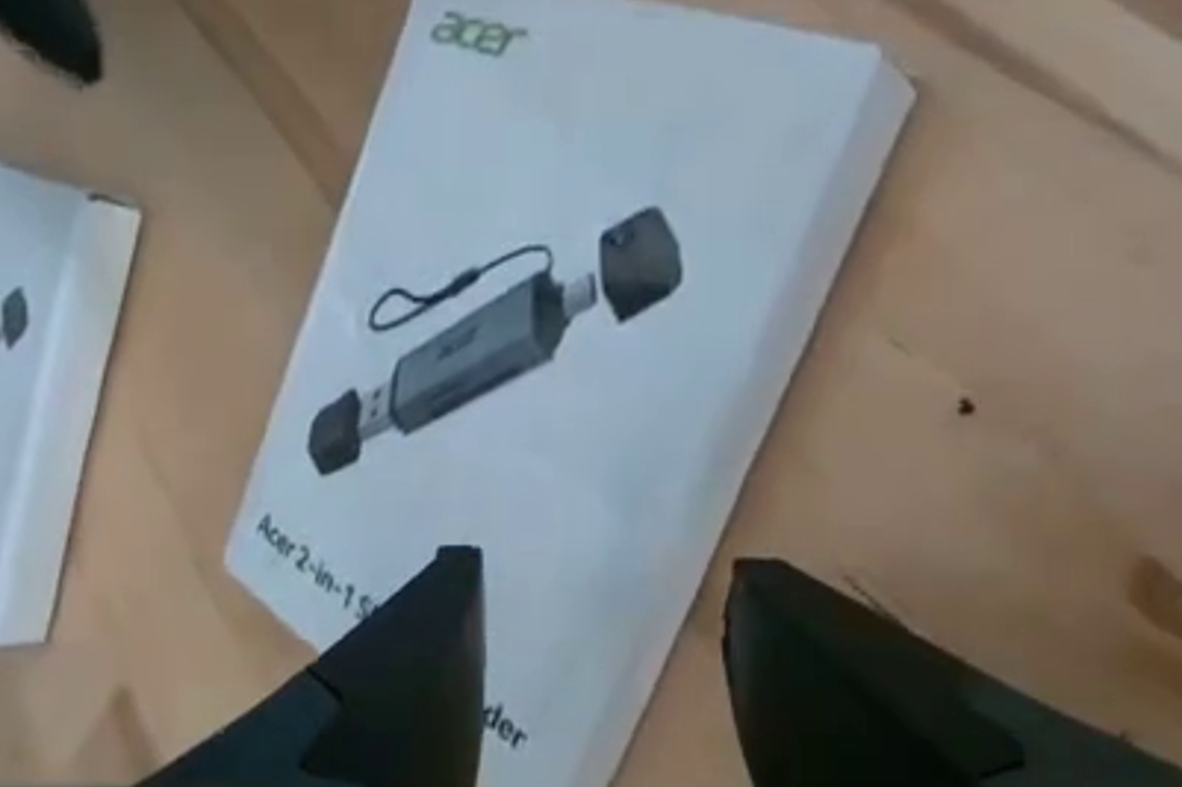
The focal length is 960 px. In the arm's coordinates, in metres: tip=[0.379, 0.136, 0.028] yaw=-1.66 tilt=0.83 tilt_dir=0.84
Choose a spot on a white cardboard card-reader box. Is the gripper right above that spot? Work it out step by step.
White cardboard card-reader box: pixel (629, 148)
Spot straight below the gripper: (753, 573)
Gap right in the picture: about -0.008 m
Gap up in the picture: about 0.058 m
Picture right, in the arm's axes = (cos(yaw), sin(yaw)) = (cos(-1.66), sin(-1.66)) = (-0.089, -0.996)
Picture up, in the arm's axes = (-sin(yaw), cos(yaw)) = (0.996, -0.089)
Move = gap right * picture right + gap up * picture up = -0.008 * (-0.089, -0.996) + 0.058 * (0.996, -0.089) = (0.058, 0.003) m
New position = tip + move = (0.379, 0.136) + (0.058, 0.003) = (0.437, 0.139) m
Distance to move = sqrt(0.058^2 + 0.003^2) = 0.058 m
Lined up (within 0.02 m)? 0.058 >= 0.02, so no
